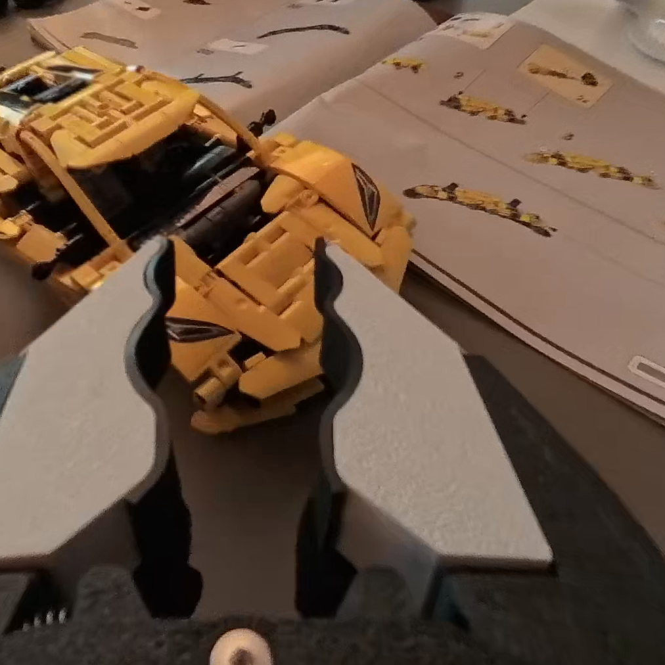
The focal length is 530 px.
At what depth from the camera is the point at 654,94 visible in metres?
0.319

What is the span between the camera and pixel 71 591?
6.2 cm

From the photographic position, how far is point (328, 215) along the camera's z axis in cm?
21.4

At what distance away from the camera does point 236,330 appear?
178mm

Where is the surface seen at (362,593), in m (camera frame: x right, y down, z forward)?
(0.002, 0.028, 0.062)

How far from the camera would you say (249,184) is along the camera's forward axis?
220 mm

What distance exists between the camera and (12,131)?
20.2 centimetres

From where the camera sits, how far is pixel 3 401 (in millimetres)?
77

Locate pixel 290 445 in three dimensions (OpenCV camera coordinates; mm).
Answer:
(-19, 41, 200)

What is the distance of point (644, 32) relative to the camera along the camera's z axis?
0.371 metres

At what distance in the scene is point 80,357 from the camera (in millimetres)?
87

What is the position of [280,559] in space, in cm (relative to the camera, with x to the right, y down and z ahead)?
(-2.0, 7.3, 17.6)
